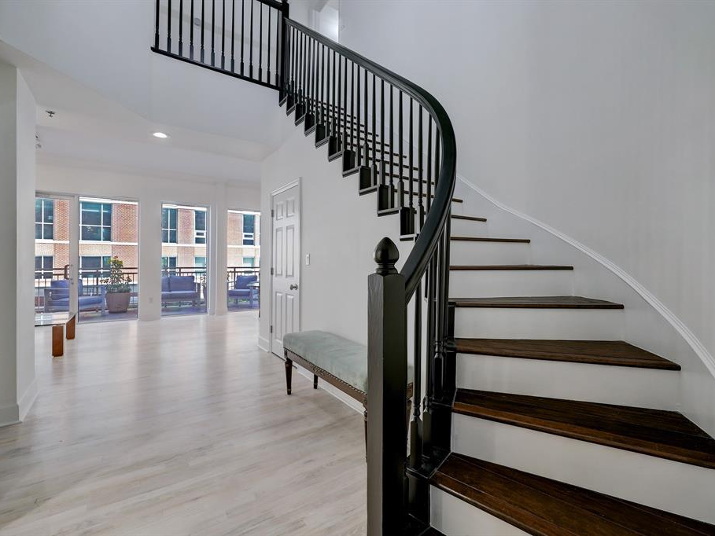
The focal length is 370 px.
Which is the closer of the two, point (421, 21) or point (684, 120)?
point (684, 120)

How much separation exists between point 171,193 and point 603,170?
7.48 metres

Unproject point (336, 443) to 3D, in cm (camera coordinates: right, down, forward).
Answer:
(-14, 119, 251)

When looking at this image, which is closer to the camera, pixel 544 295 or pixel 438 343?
pixel 438 343

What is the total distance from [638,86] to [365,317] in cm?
222

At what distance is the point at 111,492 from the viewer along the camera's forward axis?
1.98 metres

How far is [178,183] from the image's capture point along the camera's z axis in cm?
759

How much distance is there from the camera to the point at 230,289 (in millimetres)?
8704

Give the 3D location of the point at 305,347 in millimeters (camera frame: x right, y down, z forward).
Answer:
(-412, 643, 3008)

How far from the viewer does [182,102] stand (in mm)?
3601

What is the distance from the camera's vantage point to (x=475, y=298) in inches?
85.9

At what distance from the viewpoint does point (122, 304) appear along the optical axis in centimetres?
755

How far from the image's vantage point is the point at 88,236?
7.18 m

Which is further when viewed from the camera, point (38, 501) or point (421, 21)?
point (421, 21)

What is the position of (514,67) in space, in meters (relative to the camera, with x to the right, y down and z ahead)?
(1.23, -1.57, 2.86)

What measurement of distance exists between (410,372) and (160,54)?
3.52m

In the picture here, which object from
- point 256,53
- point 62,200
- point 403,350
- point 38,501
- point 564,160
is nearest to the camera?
point 403,350

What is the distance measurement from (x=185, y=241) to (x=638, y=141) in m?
8.25

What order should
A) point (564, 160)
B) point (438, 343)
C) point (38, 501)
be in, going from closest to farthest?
1. point (438, 343)
2. point (38, 501)
3. point (564, 160)

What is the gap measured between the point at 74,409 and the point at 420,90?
3.51 m

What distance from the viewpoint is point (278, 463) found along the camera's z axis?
7.39 feet

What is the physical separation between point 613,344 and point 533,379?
1.80 ft

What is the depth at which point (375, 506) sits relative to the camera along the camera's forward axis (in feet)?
3.80
